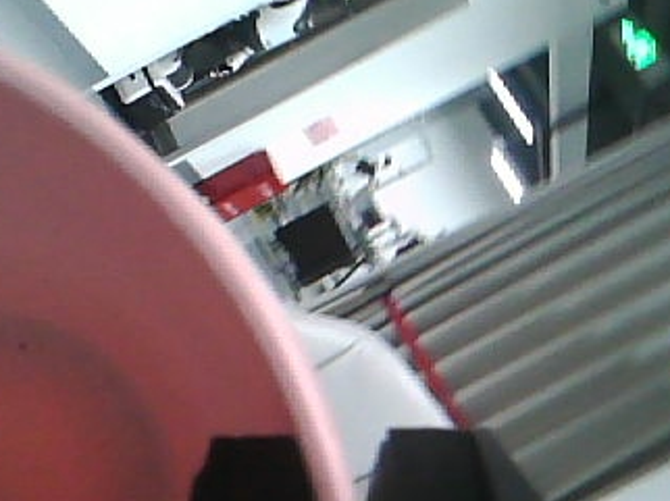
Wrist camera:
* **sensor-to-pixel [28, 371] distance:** 15.9 centimetres.
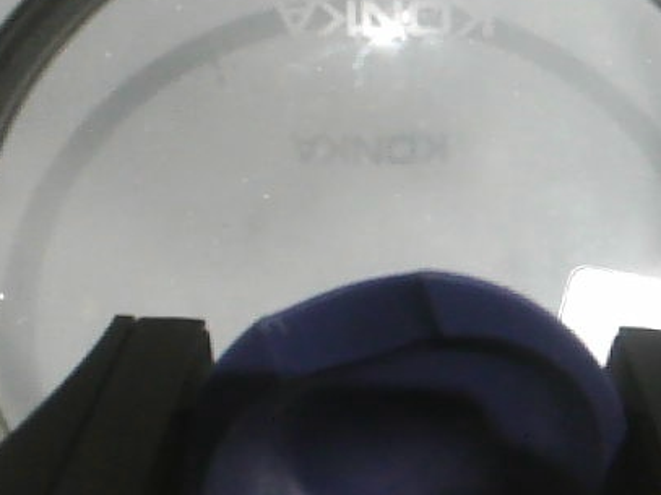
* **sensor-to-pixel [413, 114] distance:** 17.6 centimetres.
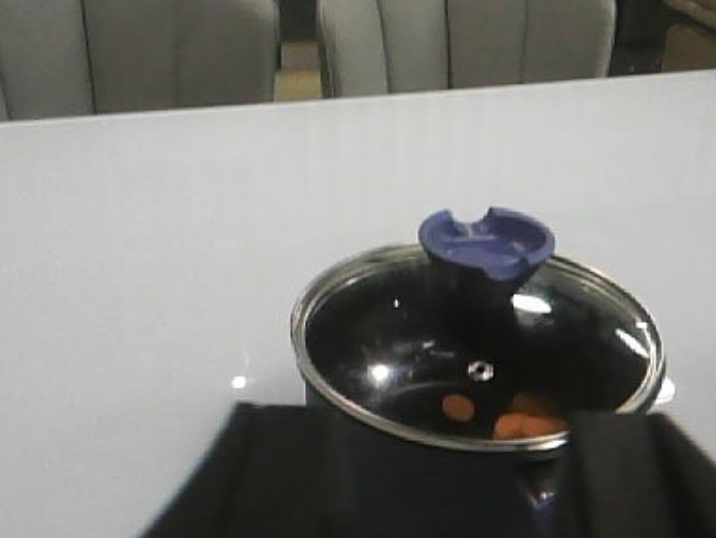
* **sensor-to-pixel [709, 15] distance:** 178.0 centimetres.
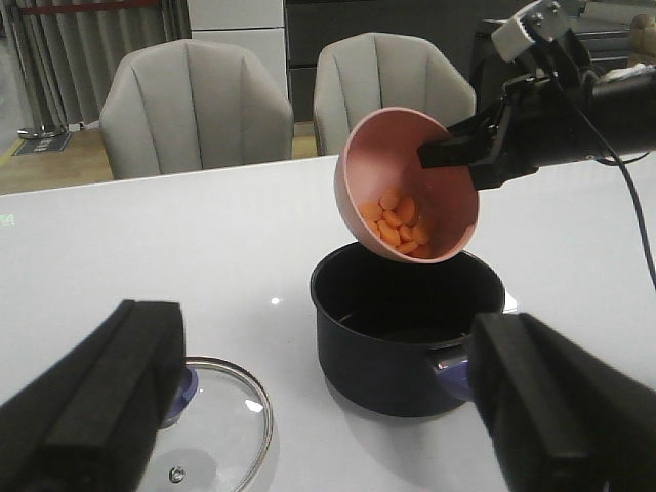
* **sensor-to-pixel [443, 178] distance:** 44.1 centimetres.
